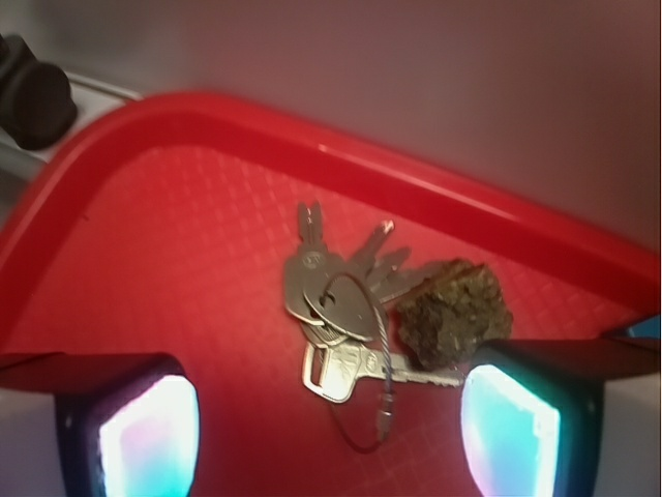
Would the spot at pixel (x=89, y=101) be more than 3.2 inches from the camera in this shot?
yes

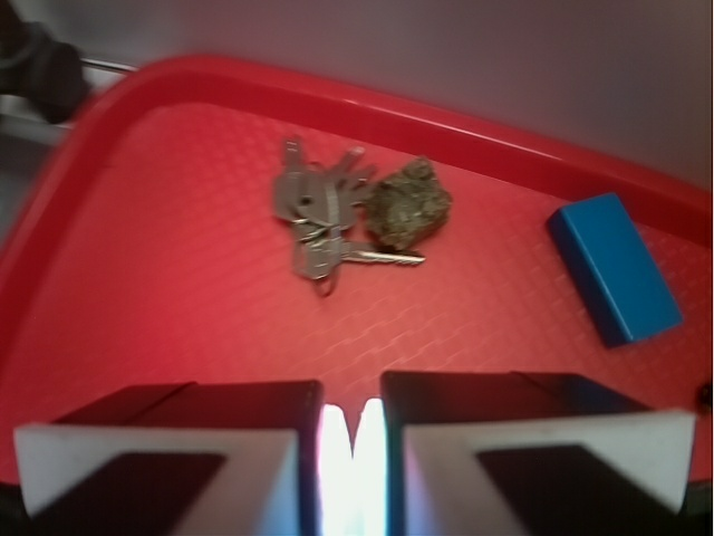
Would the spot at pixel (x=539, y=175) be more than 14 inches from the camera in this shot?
no

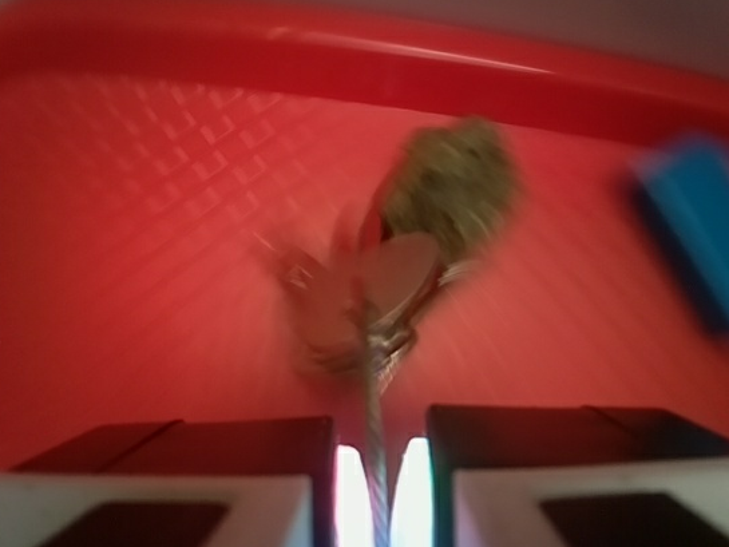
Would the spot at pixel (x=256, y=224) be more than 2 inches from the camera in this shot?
yes

